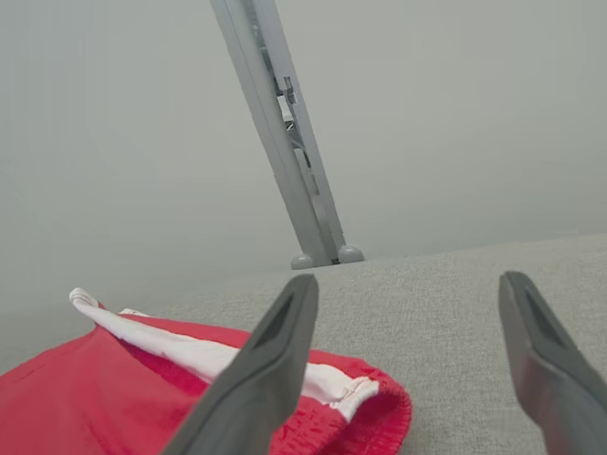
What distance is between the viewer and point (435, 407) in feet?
0.709

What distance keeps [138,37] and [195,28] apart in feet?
0.271

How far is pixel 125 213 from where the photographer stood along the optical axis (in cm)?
79.7

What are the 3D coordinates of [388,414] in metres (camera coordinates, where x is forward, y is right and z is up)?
(0.184, 0.035, -0.080)

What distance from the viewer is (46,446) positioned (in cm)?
22.8

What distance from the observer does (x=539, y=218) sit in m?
0.591

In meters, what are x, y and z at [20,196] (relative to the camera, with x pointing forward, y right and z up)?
(0.842, -0.455, 0.049)

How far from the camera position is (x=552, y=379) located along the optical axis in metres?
0.068

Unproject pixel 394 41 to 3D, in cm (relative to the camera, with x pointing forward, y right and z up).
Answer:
(55.9, 11.3, 23.2)

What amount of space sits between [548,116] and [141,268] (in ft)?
2.283

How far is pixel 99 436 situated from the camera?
0.714ft

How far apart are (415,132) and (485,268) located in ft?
1.038

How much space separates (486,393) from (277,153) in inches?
20.42

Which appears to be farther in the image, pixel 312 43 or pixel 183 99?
pixel 183 99

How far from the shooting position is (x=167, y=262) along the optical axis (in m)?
0.823

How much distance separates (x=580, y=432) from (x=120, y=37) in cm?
72.1

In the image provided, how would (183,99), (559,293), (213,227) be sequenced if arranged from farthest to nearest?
(213,227) > (183,99) > (559,293)

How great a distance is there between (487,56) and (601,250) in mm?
318

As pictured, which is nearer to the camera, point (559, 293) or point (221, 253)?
point (559, 293)

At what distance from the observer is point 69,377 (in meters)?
0.276

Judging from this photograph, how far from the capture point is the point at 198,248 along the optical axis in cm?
79.0

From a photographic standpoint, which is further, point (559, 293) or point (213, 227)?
point (213, 227)

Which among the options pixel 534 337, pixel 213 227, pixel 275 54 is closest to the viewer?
pixel 534 337
